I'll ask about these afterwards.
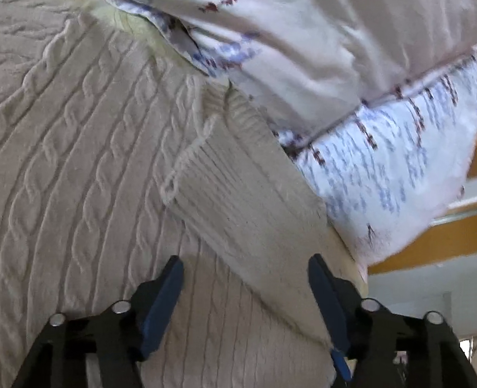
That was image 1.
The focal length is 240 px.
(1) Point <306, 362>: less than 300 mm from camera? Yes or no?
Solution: yes
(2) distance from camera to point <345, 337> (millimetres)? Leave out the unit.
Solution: 65
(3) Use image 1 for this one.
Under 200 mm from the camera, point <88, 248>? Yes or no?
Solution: yes
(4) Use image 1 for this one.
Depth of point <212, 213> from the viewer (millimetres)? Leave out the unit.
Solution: 154
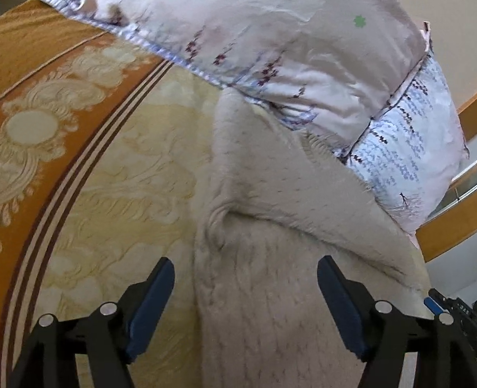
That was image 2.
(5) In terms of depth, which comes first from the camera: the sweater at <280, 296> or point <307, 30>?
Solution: sweater at <280, 296>
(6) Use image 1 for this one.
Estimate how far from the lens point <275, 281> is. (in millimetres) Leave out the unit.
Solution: 196
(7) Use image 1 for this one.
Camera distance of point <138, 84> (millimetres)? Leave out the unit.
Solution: 121
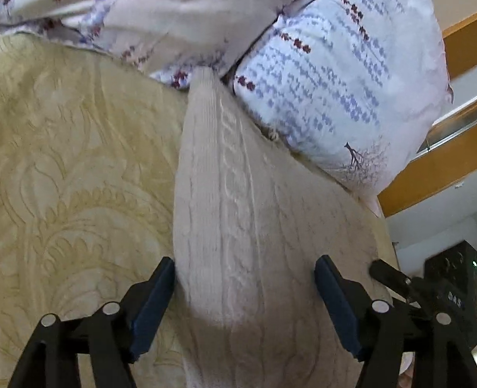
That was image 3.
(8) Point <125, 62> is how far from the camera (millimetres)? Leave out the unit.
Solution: 159
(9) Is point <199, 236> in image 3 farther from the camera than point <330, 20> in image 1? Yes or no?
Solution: no
